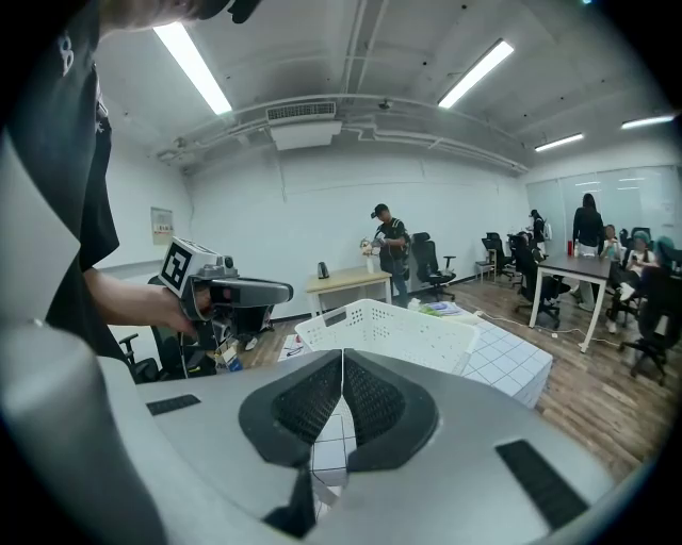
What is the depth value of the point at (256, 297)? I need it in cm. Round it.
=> 19
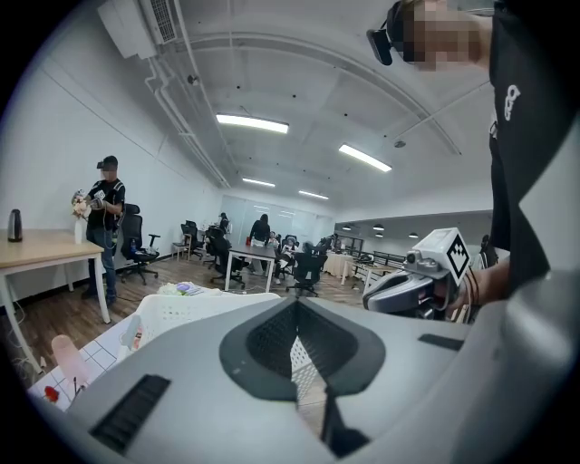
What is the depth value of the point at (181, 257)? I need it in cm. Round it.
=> 311
